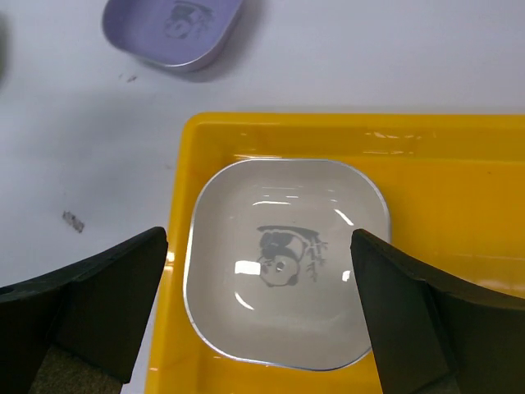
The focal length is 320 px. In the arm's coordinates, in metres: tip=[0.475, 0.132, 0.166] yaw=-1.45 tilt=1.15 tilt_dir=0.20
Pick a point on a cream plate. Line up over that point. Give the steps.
Cream plate: at (272, 295)
Spot straight below the gripper: (288, 256)
Offset right in the image ≈ -0.013 m
Offset up in the image ≈ -0.031 m
Image right, in the arm's axes = (cos(yaw), sin(yaw)) = (cos(-1.45), sin(-1.45)) = (0.121, -0.993)
Image up, in the arm's axes = (-sin(yaw), cos(yaw)) = (0.993, 0.121)
Move = offset right · image right + offset up · image up = -0.013 · (0.121, -0.993) + (-0.031) · (0.993, 0.121) = (-0.032, 0.009) m
Target = tip + move = (0.475, 0.132) + (-0.032, 0.009) = (0.443, 0.141) m
Distance to move = √((-0.032)² + 0.009²) = 0.033 m
Lined up to begin with (within 0.02 m)? 0.033 ≥ 0.02, so no
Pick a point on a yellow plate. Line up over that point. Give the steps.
Yellow plate: at (447, 172)
Spot straight below the gripper: (288, 256)
Offset right in the image ≈ 0.137 m
Offset up in the image ≈ 0.072 m
Image right, in the arm's axes = (cos(yaw), sin(yaw)) = (cos(-1.45), sin(-1.45)) = (0.121, -0.993)
Image up, in the arm's axes = (-sin(yaw), cos(yaw)) = (0.993, 0.121)
Move = offset right · image right + offset up · image up = 0.137 · (0.121, -0.993) + 0.072 · (0.993, 0.121) = (0.088, -0.127) m
Target = tip + move = (0.475, 0.132) + (0.088, -0.127) = (0.563, 0.005) m
Distance to move = √(0.088² + (-0.127)²) = 0.155 m
Lined up to begin with (within 0.02 m)? 0.155 ≥ 0.02, so no
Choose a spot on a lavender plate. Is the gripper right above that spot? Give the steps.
Lavender plate: at (177, 34)
Spot straight below the gripper: (288, 256)
Offset right in the image ≈ -0.123 m
Offset up in the image ≈ 0.246 m
Image right, in the arm's axes = (cos(yaw), sin(yaw)) = (cos(-1.45), sin(-1.45)) = (0.121, -0.993)
Image up, in the arm's axes = (-sin(yaw), cos(yaw)) = (0.993, 0.121)
Move = offset right · image right + offset up · image up = -0.123 · (0.121, -0.993) + 0.246 · (0.993, 0.121) = (0.229, 0.152) m
Target = tip + move = (0.475, 0.132) + (0.229, 0.152) = (0.704, 0.284) m
Distance to move = √(0.229² + 0.152²) = 0.275 m
Lined up (within 0.02 m)? 0.275 ≥ 0.02, so no
